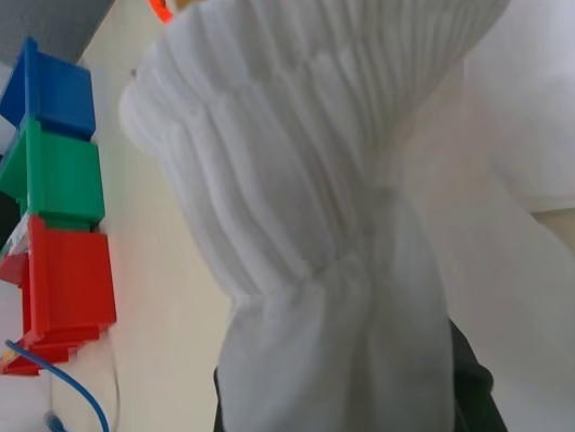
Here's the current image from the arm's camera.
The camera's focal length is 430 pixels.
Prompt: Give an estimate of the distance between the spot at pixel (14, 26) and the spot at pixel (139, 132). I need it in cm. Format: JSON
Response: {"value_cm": 77.9}

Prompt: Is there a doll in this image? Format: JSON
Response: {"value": false}

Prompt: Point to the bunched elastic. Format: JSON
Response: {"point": [305, 220]}

